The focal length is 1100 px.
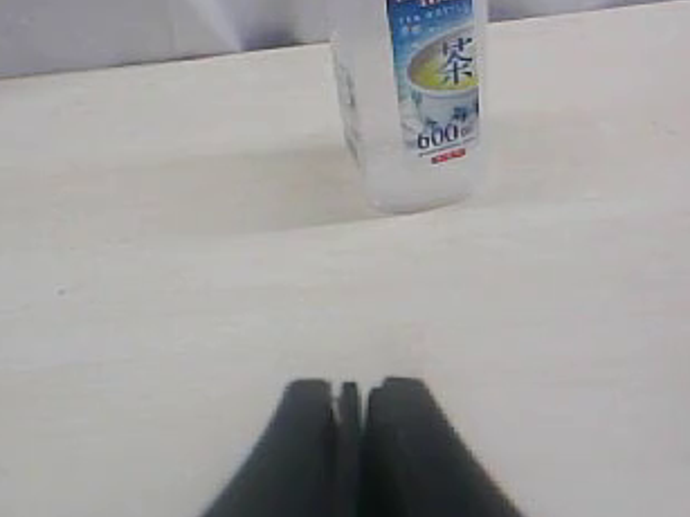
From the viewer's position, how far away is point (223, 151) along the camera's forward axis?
22.72 inches

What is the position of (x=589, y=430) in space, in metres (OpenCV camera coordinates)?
(0.084, 0.059, 0.382)

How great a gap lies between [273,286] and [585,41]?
27.9 centimetres

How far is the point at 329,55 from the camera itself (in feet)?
2.18

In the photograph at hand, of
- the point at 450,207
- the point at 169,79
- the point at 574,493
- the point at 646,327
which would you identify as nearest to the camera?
the point at 574,493

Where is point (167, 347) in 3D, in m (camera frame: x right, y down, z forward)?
(-0.071, 0.035, 0.446)

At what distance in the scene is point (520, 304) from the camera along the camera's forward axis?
444mm

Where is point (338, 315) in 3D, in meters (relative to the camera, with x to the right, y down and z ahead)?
(-0.003, 0.023, 0.452)

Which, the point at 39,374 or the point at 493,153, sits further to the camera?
the point at 493,153

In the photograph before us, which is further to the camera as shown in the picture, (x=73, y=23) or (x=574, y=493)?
(x=73, y=23)

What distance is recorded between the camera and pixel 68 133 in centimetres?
61.3

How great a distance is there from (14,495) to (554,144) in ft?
0.99

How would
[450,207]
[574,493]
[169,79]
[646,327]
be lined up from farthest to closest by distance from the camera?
[169,79] → [450,207] → [646,327] → [574,493]

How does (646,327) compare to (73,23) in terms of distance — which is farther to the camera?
(73,23)

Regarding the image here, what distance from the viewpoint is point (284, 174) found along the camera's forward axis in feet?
1.81

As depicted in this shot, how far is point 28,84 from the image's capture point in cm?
67.3

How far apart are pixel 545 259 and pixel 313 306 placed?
0.10 meters

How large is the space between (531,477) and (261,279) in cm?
16.0

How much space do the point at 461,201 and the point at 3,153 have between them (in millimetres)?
256

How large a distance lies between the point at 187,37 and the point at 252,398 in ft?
1.06

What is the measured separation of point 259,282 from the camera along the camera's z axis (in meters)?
0.48

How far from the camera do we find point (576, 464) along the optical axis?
0.37 metres

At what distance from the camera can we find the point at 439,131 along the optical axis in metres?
0.49
